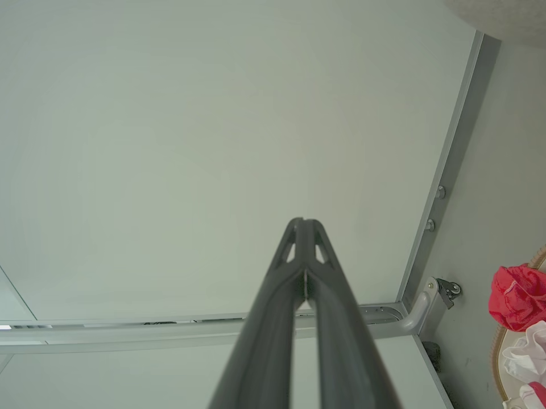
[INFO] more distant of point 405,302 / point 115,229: Point 405,302.
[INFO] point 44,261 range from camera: 29.4 inches.
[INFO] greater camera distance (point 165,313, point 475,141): Point 165,313.
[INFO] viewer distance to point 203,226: 28.8 inches.
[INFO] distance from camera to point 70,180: 25.4 inches.
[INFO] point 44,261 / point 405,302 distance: 42.0 inches.
